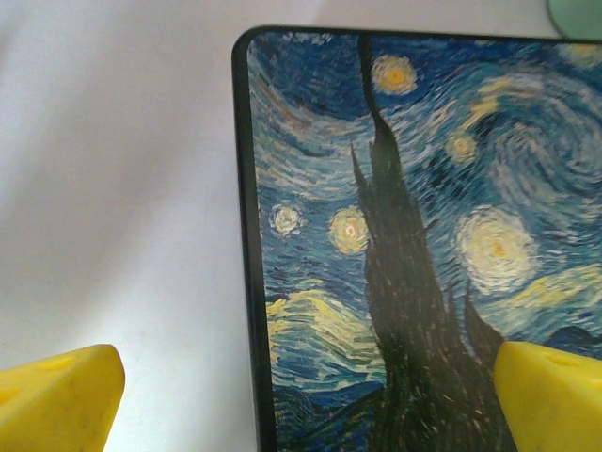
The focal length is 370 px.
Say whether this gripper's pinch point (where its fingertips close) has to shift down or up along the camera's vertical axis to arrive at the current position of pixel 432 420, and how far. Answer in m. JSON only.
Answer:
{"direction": "down", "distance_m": 0.025}

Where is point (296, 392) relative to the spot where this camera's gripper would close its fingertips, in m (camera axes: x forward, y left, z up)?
(0.014, 0.003, -0.014)

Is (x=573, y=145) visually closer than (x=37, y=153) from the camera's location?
Yes

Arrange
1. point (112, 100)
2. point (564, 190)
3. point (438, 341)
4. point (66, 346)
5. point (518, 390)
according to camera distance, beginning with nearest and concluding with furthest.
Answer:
point (518, 390)
point (438, 341)
point (564, 190)
point (66, 346)
point (112, 100)

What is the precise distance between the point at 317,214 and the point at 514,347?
2.55 inches

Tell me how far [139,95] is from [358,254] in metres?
0.16

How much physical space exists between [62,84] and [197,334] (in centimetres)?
15.5

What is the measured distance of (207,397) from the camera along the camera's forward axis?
0.18 meters

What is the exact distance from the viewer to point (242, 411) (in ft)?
0.59

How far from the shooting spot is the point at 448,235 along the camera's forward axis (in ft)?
0.41

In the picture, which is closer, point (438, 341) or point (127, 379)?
point (438, 341)

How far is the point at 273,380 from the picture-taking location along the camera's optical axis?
4.21 inches

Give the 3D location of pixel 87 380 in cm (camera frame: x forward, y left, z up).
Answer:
(8.1, 4.7, -3.4)

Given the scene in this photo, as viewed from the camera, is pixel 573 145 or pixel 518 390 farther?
pixel 573 145

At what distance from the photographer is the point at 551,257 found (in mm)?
131

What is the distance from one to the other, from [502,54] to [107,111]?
0.643 feet

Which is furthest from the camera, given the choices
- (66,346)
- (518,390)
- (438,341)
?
(66,346)

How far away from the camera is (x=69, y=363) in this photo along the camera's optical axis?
0.08m

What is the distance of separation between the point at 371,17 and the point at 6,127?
0.742 ft

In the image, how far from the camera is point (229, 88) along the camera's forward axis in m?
0.22

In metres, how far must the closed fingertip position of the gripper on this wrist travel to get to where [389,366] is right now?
0.03

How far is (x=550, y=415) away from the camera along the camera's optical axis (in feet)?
0.24

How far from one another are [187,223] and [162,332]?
0.06 metres

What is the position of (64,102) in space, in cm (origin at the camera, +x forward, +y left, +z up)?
(20.0, 12.9, 6.7)

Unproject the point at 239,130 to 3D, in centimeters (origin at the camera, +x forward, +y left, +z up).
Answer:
(12.1, 2.0, 3.1)

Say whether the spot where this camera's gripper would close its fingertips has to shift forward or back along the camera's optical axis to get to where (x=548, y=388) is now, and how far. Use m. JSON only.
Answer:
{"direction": "back", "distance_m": 0.020}

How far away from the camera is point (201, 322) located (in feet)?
0.61
